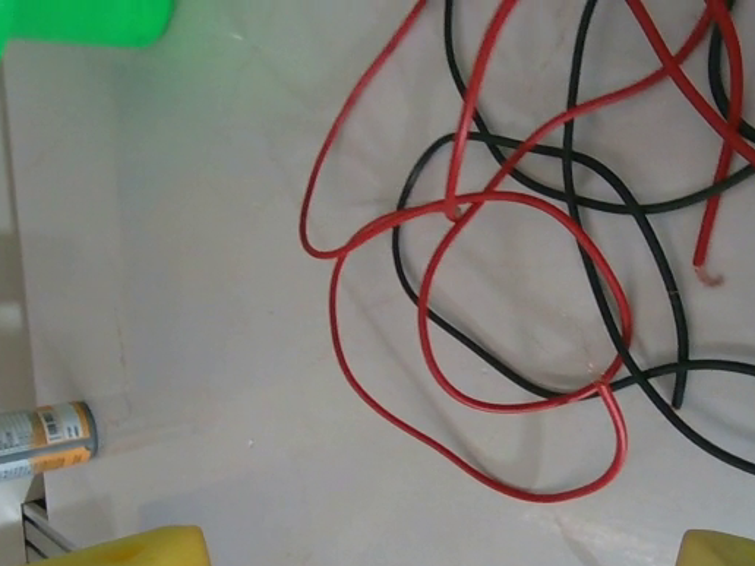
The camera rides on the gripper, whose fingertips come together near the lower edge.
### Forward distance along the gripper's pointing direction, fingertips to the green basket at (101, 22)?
27.8 cm forward.

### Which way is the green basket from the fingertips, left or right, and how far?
Roughly 18.1 cm to the left.

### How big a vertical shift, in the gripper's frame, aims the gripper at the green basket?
Looks like 9.2 cm up.

